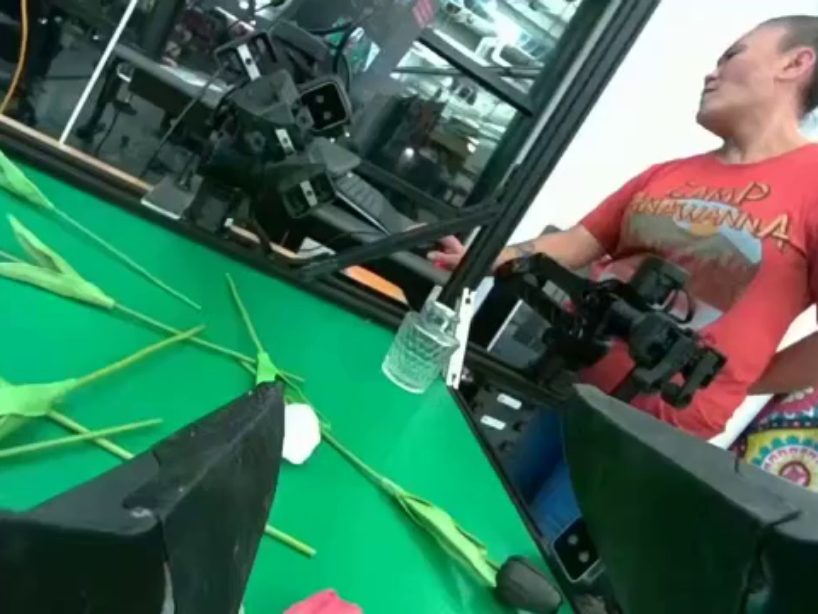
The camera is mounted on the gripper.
- Would the test x < width / 2 evaluate to true for the green leaf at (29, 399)?
1) yes
2) no
- 1
- Say someone nudges the green leaf straight toward the middle of the picture. Would it slide left or right?
1) left
2) right
- 2
